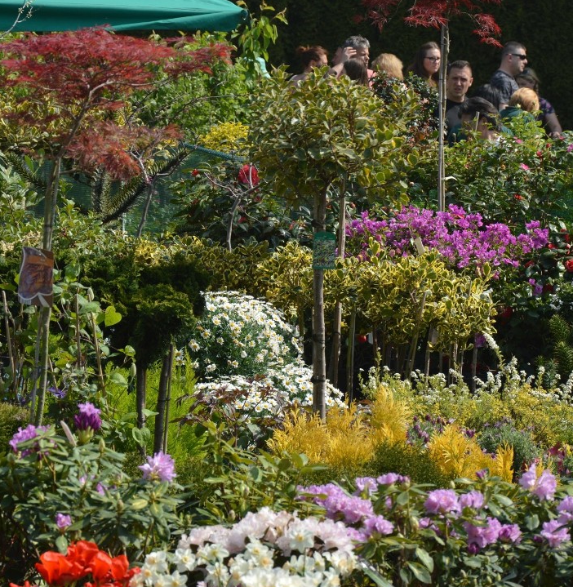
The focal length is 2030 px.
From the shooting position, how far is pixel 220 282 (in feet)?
36.7

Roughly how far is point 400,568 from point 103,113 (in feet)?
29.2

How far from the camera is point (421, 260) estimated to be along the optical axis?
10.6 meters

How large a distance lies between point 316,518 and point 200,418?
2607 millimetres

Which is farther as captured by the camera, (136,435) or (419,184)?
(419,184)

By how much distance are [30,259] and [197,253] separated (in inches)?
211

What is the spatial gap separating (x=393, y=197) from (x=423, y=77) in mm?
9996

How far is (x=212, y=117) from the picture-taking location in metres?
17.3

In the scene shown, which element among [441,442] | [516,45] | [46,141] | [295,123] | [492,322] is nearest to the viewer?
[441,442]

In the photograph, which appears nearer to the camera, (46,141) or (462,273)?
(462,273)

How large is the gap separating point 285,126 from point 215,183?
405 cm

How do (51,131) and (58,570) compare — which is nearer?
(58,570)

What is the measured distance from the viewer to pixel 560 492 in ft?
15.6

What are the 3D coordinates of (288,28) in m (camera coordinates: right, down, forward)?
(0.03, -3.76, 28.85)

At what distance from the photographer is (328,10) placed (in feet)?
94.2

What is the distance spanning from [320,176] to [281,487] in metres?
3.55

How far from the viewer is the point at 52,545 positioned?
473 cm

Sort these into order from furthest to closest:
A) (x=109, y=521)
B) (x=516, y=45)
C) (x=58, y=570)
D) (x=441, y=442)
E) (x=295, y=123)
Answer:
(x=516, y=45)
(x=295, y=123)
(x=441, y=442)
(x=109, y=521)
(x=58, y=570)

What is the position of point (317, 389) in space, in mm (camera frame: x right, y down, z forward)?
(129, 392, 8347)

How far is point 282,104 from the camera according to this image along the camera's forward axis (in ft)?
27.8

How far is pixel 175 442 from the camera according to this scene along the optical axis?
7855 mm

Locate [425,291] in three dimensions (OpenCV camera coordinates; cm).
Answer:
(69, -1, 1000)

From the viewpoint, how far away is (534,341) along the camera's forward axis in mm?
12021
